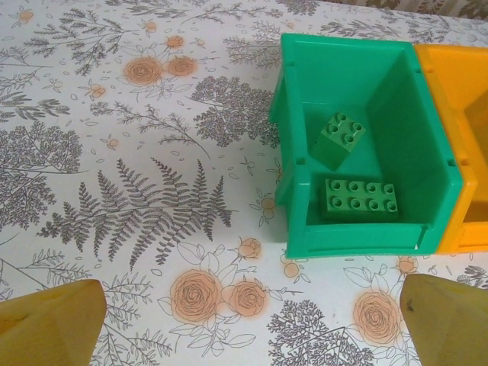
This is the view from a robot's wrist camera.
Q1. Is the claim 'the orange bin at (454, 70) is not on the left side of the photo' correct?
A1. Yes.

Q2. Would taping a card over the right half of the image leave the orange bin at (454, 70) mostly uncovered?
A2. No.

